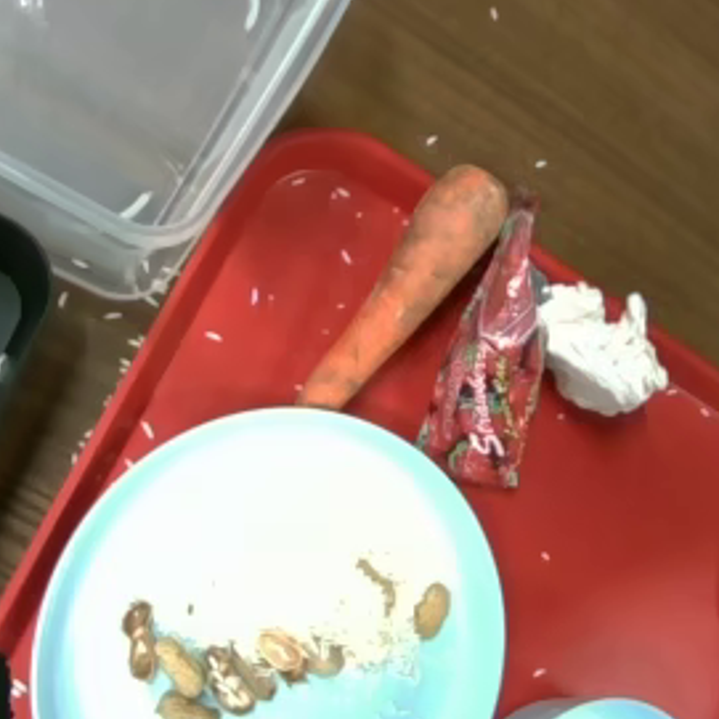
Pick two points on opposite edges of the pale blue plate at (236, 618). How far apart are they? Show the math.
Real size: about 18.3 cm
Edges: (41, 618), (502, 618)
Apparent size = 502 - 41 = 461 px
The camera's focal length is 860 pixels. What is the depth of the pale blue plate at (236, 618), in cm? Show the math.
Distance from the camera = focal length * real size / apparent size = 860 * 18.3 / 461 = 34.1 cm
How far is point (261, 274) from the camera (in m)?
0.363
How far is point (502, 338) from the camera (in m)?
0.391
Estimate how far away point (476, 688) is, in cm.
36.4
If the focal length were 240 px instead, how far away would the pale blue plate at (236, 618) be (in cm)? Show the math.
Distance from the camera = focal length * real size / apparent size = 240 * 18.3 / 461 = 9.5 cm
